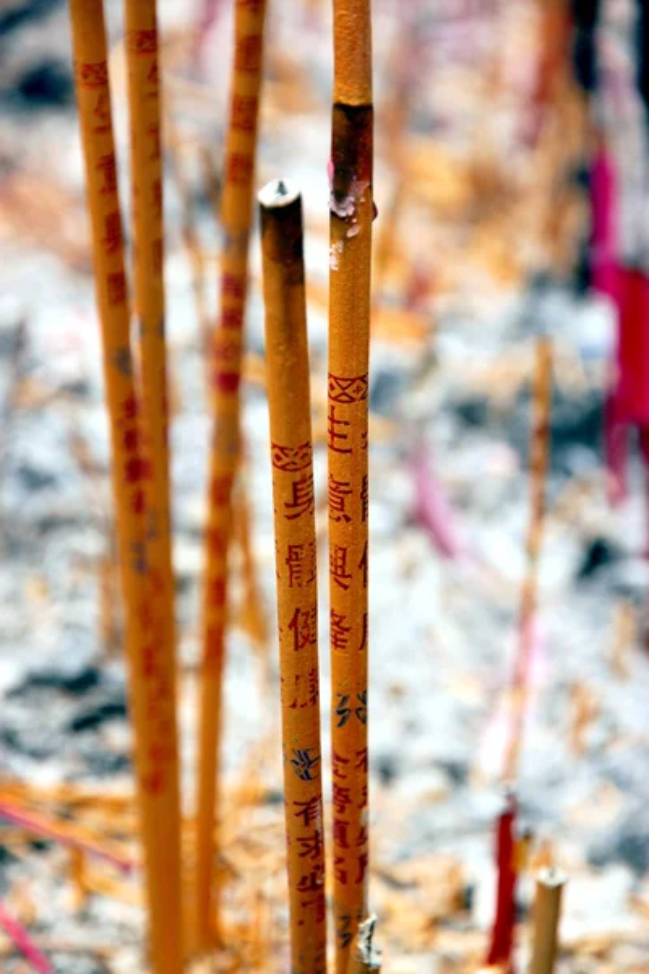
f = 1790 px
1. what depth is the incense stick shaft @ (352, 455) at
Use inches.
roughly 13 inches
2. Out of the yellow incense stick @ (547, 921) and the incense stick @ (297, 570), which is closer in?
the incense stick
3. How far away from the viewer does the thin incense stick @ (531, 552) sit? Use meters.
roughly 0.57 meters
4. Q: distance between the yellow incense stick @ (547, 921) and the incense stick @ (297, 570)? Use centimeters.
roughly 12 centimeters
